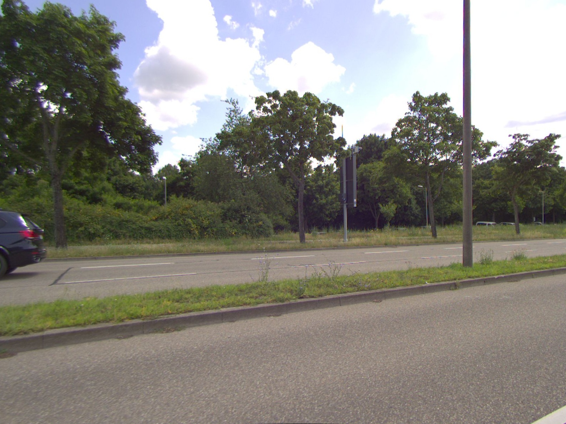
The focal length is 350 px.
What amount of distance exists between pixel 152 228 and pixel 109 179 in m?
16.9

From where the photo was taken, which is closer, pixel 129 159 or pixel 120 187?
pixel 129 159

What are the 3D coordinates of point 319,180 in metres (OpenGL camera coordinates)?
(4.43, 3.66, -41.27)

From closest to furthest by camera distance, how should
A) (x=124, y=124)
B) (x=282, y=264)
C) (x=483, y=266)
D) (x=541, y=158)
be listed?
(x=483, y=266), (x=282, y=264), (x=124, y=124), (x=541, y=158)

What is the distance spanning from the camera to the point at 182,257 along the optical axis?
14.4 meters

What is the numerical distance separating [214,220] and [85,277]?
1579 cm

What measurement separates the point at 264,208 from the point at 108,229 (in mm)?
13458

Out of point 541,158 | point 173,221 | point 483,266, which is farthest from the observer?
point 541,158

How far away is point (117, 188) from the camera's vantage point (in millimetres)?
39453

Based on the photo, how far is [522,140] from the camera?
31.5m

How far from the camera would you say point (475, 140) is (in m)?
25.1

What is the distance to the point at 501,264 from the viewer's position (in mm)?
8604

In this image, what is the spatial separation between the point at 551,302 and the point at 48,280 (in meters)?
10.5

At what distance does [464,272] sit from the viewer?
7.61 meters

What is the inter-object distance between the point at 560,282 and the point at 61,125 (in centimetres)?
1909

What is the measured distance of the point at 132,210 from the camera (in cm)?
2346

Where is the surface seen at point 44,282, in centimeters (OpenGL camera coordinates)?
(-536, -154, -817)

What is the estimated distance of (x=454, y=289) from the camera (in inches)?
272

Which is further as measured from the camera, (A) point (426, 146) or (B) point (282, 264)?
(A) point (426, 146)

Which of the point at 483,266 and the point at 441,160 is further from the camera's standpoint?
the point at 441,160

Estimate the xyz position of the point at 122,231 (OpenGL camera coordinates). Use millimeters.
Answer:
(-9741, -1142, -21929)

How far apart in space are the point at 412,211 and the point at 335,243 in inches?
1434

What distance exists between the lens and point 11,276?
9147 millimetres
